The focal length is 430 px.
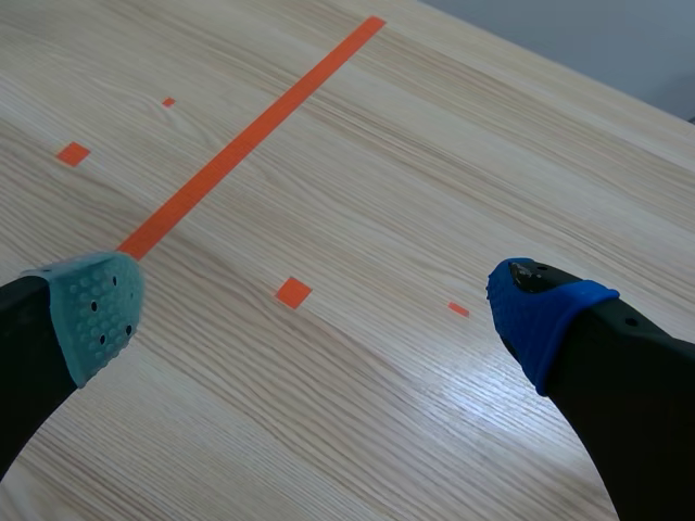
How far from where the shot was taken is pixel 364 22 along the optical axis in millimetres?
462

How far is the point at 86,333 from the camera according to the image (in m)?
0.09

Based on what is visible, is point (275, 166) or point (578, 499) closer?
point (578, 499)

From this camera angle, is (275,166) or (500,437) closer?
(500,437)

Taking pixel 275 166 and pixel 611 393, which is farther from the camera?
pixel 275 166

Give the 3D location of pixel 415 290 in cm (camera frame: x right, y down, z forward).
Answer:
(4.5, 2.4, 31.5)

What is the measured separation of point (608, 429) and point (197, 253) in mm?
284

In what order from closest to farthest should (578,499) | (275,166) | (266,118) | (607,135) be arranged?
1. (578,499)
2. (275,166)
3. (266,118)
4. (607,135)

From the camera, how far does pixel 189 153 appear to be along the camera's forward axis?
352 mm

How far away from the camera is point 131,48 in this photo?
0.41 m

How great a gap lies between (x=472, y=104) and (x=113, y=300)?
0.40 meters

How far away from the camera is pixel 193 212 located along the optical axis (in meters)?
0.33

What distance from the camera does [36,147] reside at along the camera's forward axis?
0.34 meters

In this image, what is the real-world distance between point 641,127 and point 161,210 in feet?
1.52

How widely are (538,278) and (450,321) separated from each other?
0.713 ft

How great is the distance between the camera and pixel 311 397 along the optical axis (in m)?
0.27

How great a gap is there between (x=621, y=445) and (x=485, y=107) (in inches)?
15.60

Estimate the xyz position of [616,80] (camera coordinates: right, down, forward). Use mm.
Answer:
(831, -563, 1330)

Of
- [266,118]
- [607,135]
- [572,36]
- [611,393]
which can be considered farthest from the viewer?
[572,36]

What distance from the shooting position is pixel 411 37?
458mm

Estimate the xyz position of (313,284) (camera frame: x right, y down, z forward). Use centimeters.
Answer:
(-3.0, 1.9, 30.8)

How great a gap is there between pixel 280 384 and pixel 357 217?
0.14m

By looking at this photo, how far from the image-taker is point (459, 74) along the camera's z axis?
0.44 metres
